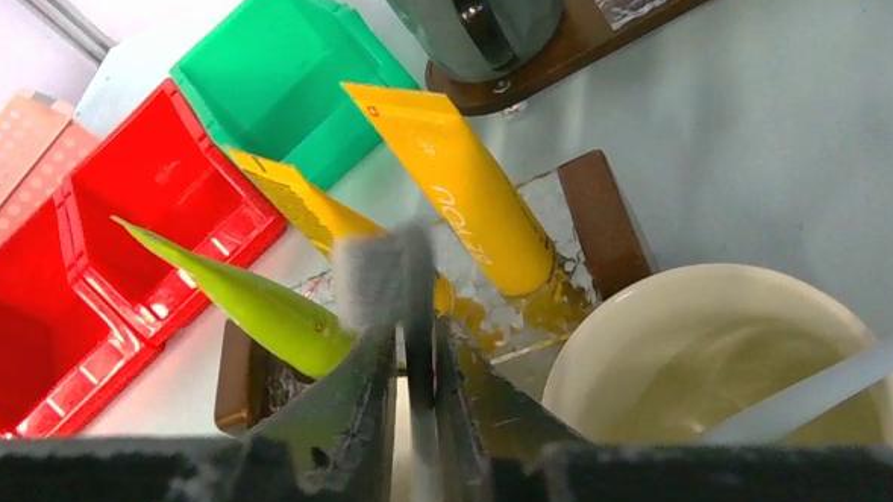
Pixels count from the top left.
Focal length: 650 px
Should the hand be moved left or right to match up with the yellow tube at (452, 167)?
Answer: right
How far forward is the yellow tube at (452, 167), measured from the fingertips along where the gripper points? Report lengths in centimetres. Roughly is fine. Number only.
Answer: 7
